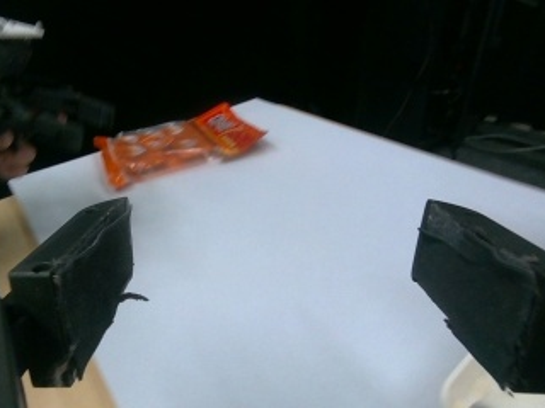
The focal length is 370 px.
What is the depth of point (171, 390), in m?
0.272
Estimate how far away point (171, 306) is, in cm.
33.8
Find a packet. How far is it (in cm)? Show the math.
Location: (145, 153)
Edge pixels: (104, 163), (251, 124)
Size in pixels = sqrt((251 - 104)**2 + (163 - 124)**2) = 152 px
Physical size ~ 25.0 cm
Distance from the camera = focal length * physical size / size in pixels = 370 * 25.0 / 152 = 60.9 cm
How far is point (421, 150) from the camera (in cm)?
168.3
